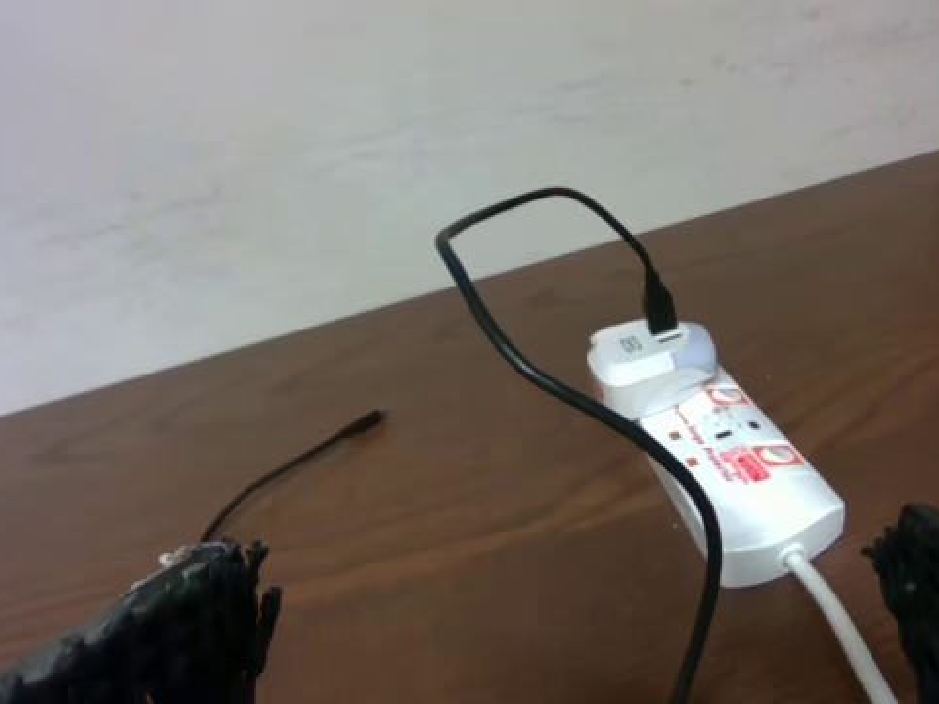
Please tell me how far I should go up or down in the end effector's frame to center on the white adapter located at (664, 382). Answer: 8.8 centimeters down
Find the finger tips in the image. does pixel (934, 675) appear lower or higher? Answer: lower
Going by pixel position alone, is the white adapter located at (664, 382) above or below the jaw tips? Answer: above
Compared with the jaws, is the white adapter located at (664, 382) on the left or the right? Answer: right
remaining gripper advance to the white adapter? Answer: 23.4 centimeters
